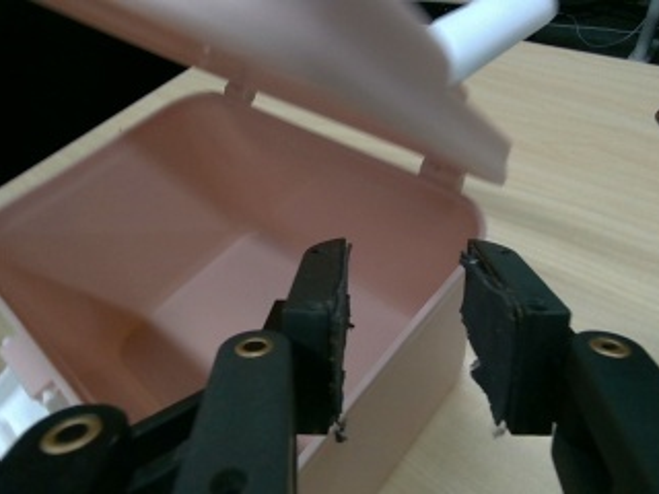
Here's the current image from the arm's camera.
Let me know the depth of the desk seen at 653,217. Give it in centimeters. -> Roughly 31.2 cm.
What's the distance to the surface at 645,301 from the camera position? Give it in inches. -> It's 10.7 in away.
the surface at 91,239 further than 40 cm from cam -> No.
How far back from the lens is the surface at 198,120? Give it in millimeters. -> I'd estimate 298 mm.
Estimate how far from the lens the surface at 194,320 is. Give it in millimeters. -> Somewhere near 333 mm.
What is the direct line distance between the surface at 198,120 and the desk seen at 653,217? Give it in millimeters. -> Looks like 331 mm.
